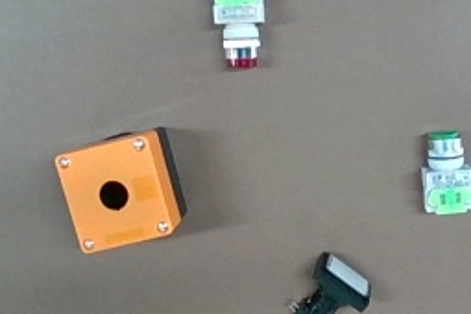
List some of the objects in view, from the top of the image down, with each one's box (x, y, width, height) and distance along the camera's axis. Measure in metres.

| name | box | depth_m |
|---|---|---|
| orange box | [55, 127, 132, 126] | 0.537 |
| black plastic part | [314, 251, 55, 61] | 0.570 |

